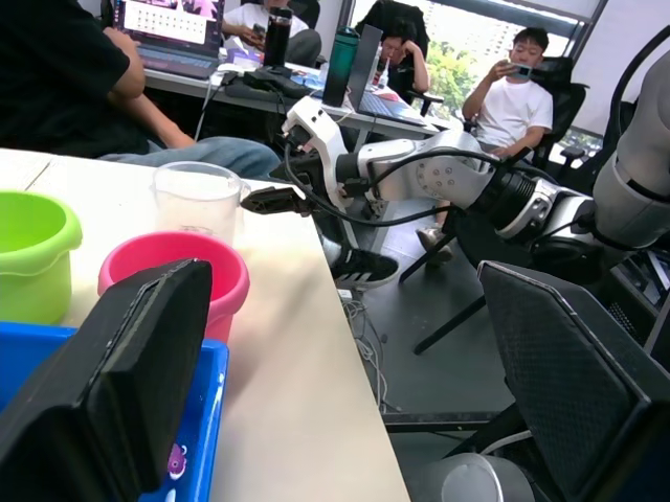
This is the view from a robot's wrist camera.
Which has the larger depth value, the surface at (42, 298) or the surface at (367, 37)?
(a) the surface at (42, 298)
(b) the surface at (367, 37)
(b)

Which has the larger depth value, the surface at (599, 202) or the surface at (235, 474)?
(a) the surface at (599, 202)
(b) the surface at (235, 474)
(a)

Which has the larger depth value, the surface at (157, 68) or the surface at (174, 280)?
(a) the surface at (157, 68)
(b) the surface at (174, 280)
(a)

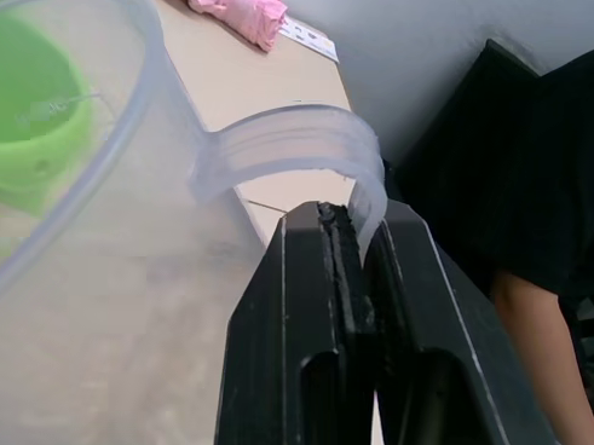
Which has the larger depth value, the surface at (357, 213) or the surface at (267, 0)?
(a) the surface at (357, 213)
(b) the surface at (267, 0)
(b)

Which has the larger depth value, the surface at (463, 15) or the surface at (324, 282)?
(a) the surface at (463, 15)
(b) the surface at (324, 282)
(a)

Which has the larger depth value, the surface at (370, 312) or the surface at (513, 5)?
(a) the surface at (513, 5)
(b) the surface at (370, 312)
(a)

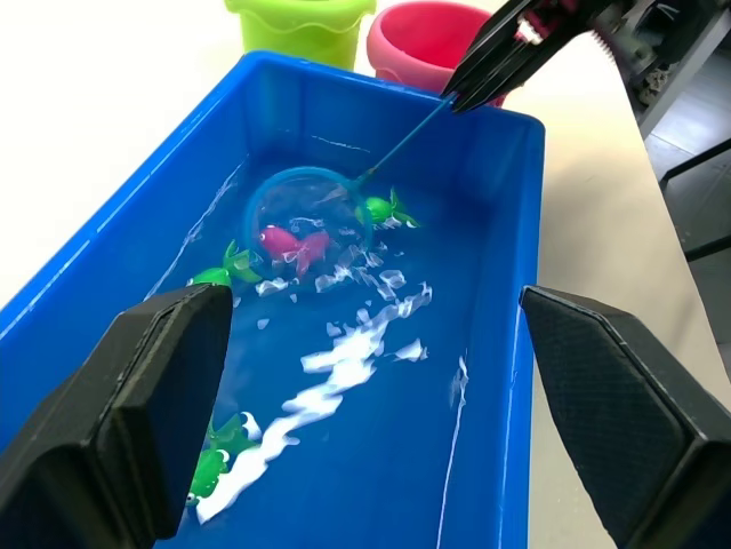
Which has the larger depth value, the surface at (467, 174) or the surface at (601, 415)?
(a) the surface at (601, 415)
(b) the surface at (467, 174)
(b)

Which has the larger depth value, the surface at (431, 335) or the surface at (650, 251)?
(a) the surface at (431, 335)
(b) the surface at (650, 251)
(b)

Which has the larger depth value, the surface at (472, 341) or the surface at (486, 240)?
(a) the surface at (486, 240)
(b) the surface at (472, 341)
(a)

